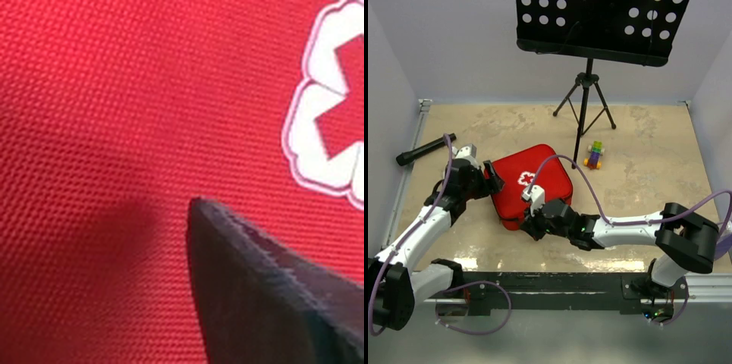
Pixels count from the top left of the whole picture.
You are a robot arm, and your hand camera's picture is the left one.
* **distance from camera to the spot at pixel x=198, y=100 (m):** 0.170
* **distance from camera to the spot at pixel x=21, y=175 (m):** 0.145
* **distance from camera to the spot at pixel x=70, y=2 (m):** 0.148
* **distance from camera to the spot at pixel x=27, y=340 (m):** 0.151
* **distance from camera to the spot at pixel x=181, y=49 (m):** 0.166
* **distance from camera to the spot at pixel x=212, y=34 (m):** 0.171
